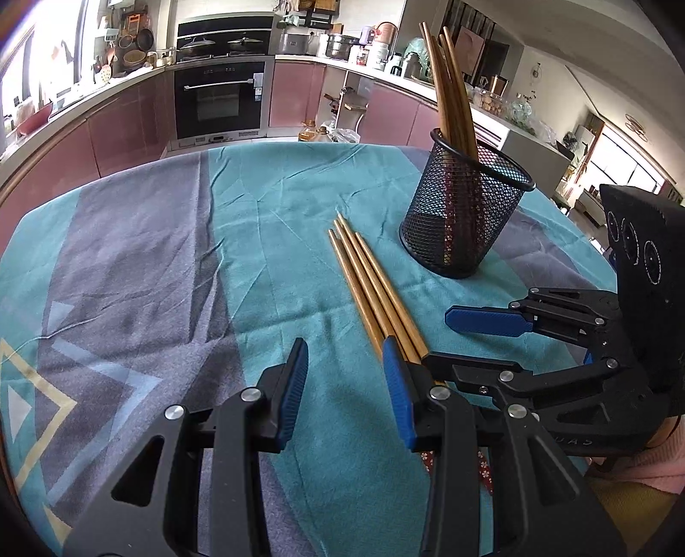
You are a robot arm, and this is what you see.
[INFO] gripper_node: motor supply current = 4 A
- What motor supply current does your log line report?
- The log line reports a motor supply current of 4 A.
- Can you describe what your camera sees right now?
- Black gripper fingers with blue pads reach over a cloth-covered table where some thin wooden sticks lie near a black mesh cup holding more sticks, with a kitchen behind.
- Does the tablecloth @ (x=274, y=223) lie beyond 10 cm of the camera? (yes/no)
- yes
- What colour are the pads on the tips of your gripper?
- Blue
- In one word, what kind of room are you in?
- Kitchen
- how far between point (x=144, y=336) and point (x=458, y=161)
- Just about 22.0 cm.
- Please report the distance between the lens and point (x=144, y=336).
- Somewhere near 11.9 cm.
- Can you tell me which is farther away, point (x=458, y=161) or point (x=137, y=181)?
- Point (x=137, y=181), it's more distant.
